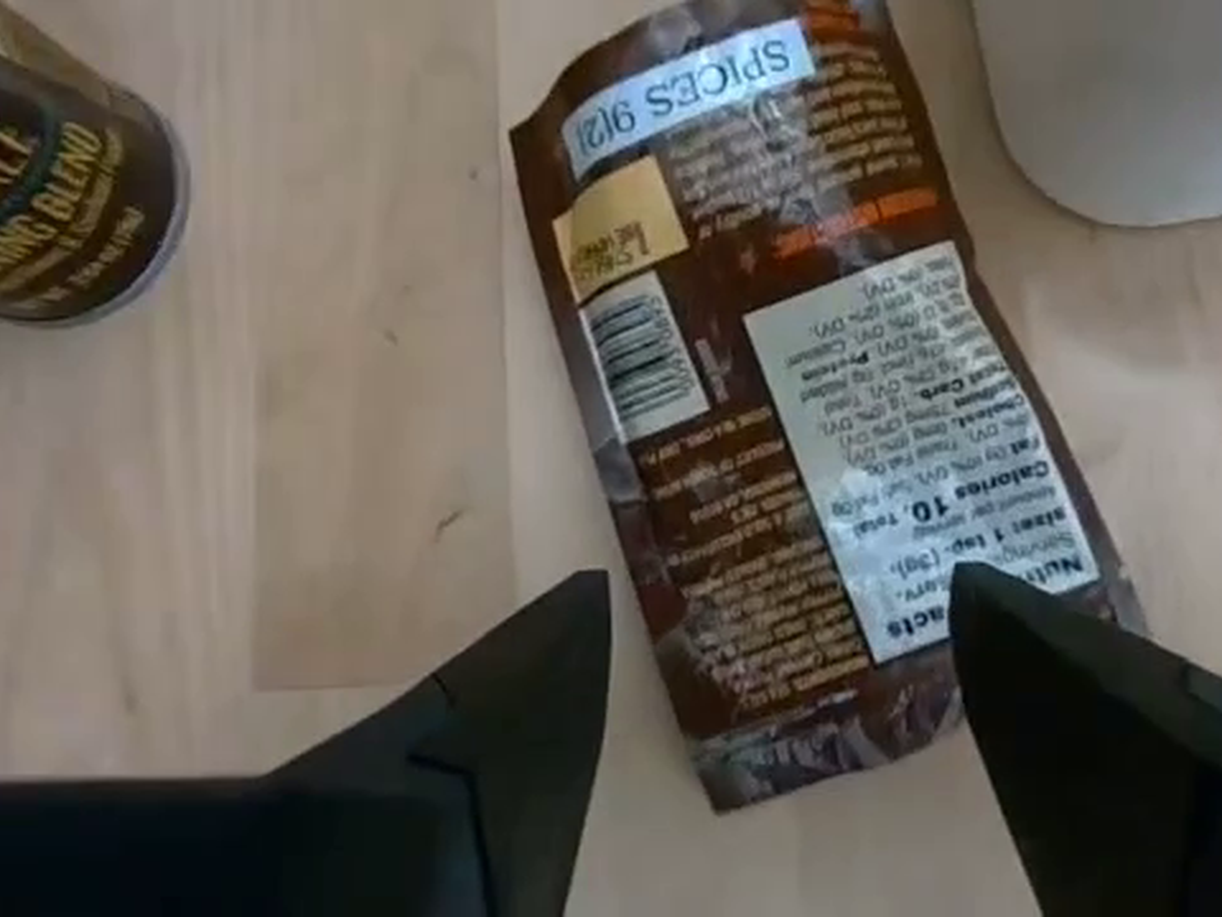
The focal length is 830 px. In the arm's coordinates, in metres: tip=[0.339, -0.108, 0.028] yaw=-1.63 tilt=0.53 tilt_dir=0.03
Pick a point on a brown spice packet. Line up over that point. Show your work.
Brown spice packet: at (828, 441)
Going straight down, the gripper lands at: (766, 604)
Offset right in the image ≈ 0.010 m
Offset up in the image ≈ 0.026 m
Image right, in the arm's axes = (cos(yaw), sin(yaw)) = (cos(-1.63), sin(-1.63)) = (-0.059, -0.998)
Image up, in the arm's axes = (-sin(yaw), cos(yaw)) = (0.998, -0.059)
Move = offset right × image right + offset up × image up = 0.010 × (-0.059, -0.998) + 0.026 × (0.998, -0.059) = (0.025, -0.012) m
Target = tip + move = (0.339, -0.108) + (0.025, -0.012) = (0.364, -0.120) m
Length of the move = √(0.025² + (-0.012)²) = 0.028 m
Lined up before the move (within 0.02 m)? 0.028 ≥ 0.02, so no
